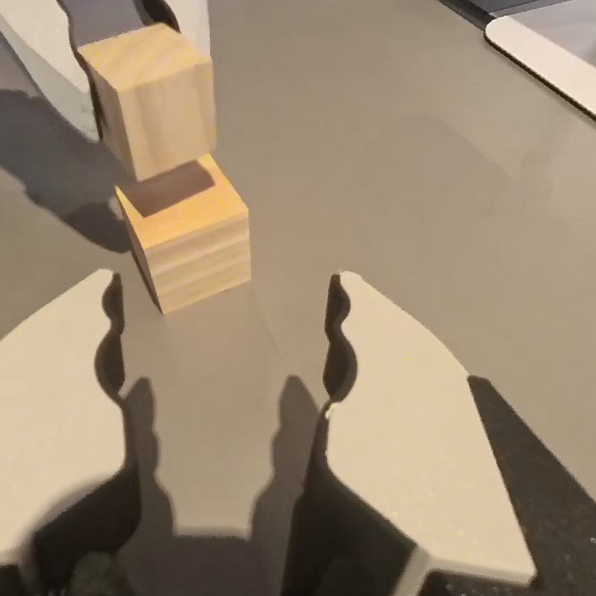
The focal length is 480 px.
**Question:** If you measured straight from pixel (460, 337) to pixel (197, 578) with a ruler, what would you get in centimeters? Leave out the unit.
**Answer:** 15.8

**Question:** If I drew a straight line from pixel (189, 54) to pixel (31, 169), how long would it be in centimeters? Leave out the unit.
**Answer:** 19.1

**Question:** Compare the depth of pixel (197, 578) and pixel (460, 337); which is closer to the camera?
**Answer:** pixel (197, 578)

